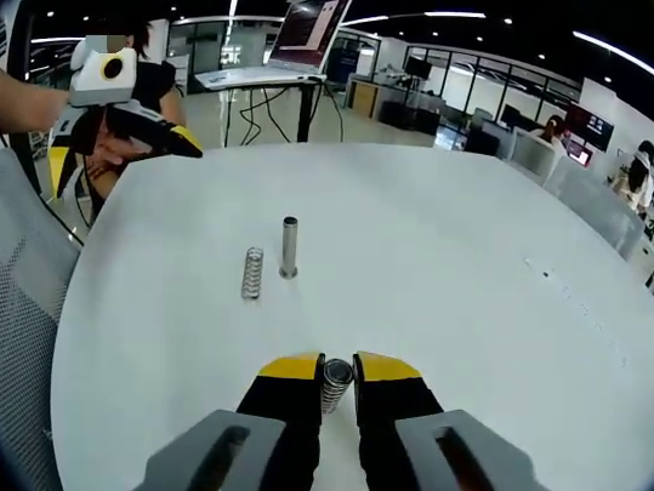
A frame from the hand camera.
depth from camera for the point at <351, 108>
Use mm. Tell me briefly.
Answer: The point at <351, 108> has a depth from the camera of 4614 millimeters.
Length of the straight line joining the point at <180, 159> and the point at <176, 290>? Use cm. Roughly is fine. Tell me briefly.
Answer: The point at <176, 290> lies at a distance from the point at <180, 159> of about 38 centimeters.
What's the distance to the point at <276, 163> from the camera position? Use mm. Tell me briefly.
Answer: The distance between the lens and the point at <276, 163> is 484 millimeters.
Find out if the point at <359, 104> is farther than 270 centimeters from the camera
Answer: Yes
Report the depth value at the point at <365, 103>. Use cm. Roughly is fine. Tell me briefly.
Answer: From the viewpoint of this photo, the point at <365, 103> is 427 centimeters away.
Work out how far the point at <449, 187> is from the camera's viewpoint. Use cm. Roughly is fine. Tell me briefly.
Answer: In this image, the depth of the point at <449, 187> is roughly 55 centimeters.
